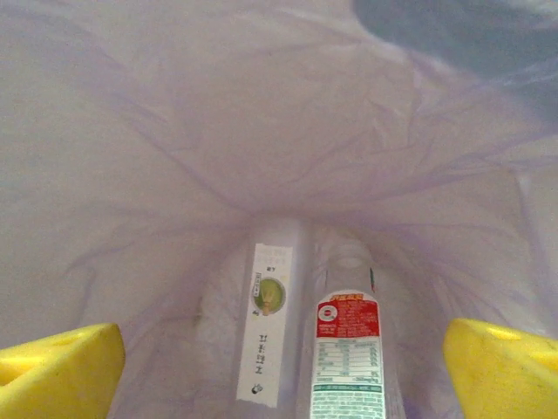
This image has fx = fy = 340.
the point at (182,83) depth estimate:
14.0 cm.
estimated depth of the point at (253,248):
29.7 cm.
estimated 3D distance, the point at (182,83) to the point at (253,248):
18.0 cm.
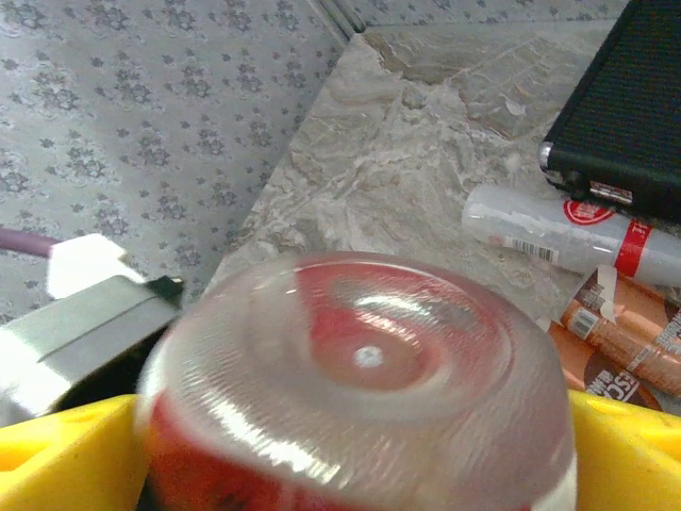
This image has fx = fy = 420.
the point at (455,157) depth estimate:
47.9 cm.
estimated depth of the point at (543,43):
46.6 cm.
estimated 3D distance, the point at (543,43) to the point at (515,117):
9.9 cm.
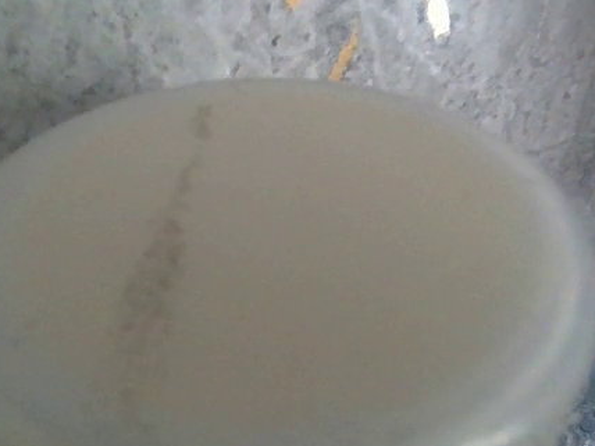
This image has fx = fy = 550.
the point at (292,36) depth estimate:
6.6 cm.
estimated depth of the point at (294,56):
6.8 cm.
estimated 3D distance, the point at (31,172) to the point at (228,136):
2.2 cm.
